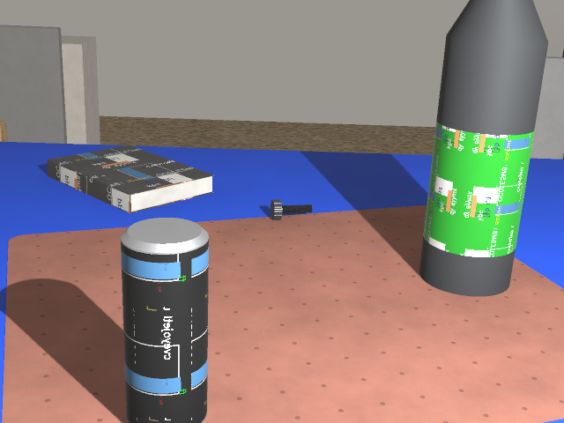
The camera's distance to the book at pixel (130, 178) comes out to 91.5 cm.
In this image, the depth of the bolt at pixel (281, 210) is roughly 85.0 cm.
Between the can at pixel (165, 320) and the spot at pixel (63, 245), the one lying at greater depth is the spot at pixel (63, 245).
